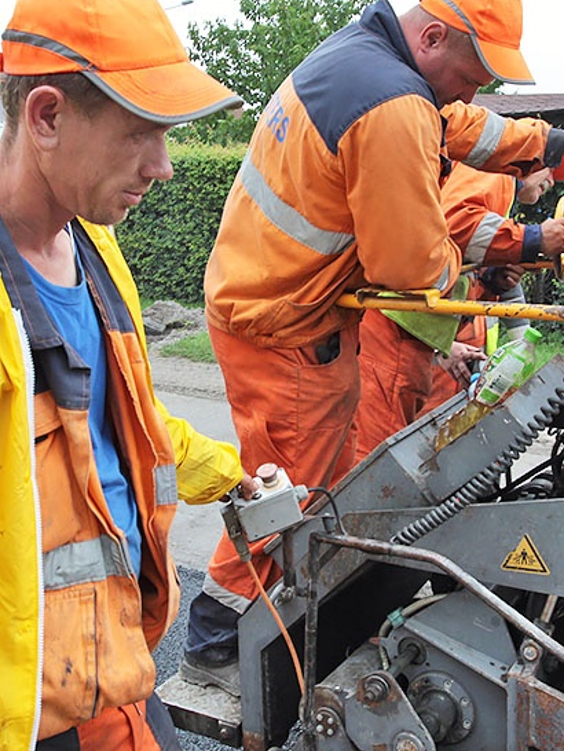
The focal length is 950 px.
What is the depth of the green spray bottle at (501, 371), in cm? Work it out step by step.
Edges: (540, 333), (473, 400)
Physical size: about 23.1 cm
Size in pixels = sqrt((540 - 473)^2 + (400 - 333)^2) = 95 px
Depth = focal length * physical size / size in pixels = 950 * 23.1 / 95 = 231.0 cm
